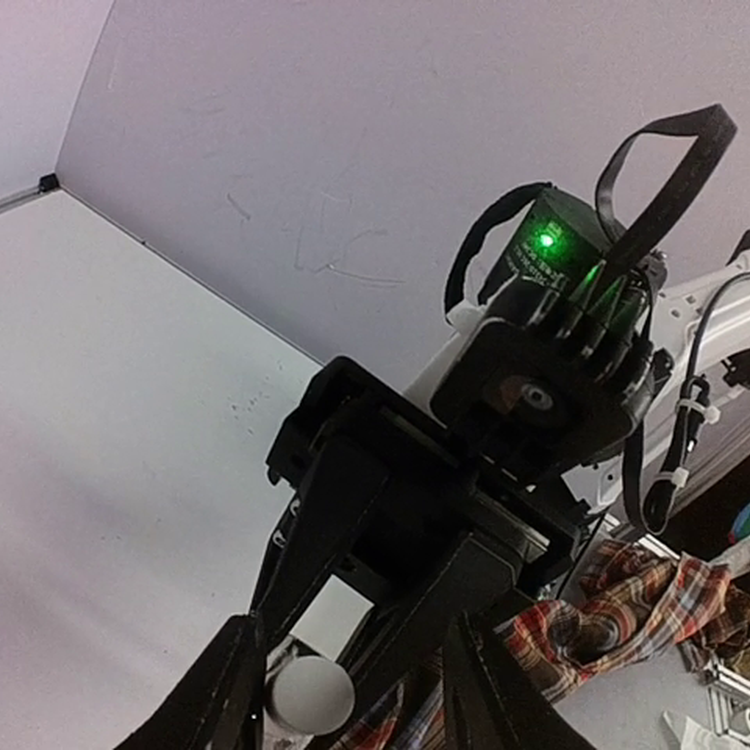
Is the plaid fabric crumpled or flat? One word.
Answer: Crumpled
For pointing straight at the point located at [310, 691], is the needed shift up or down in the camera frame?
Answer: down
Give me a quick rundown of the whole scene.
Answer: A black robot gripper on a white arm hangs in front of pale walls or panels, with a round whitish object at its fingertips. Another pair of dark fingers pokes in from the bottom edge. Crumpled plaid cloth lies at the lower right.
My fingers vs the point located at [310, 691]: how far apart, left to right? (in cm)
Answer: 1.1 centimetres to the left
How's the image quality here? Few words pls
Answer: Somewhat grainy, dark areas lack detail
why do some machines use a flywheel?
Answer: A flywheel stores rotational energy, which helps keep the machine's speed steady.
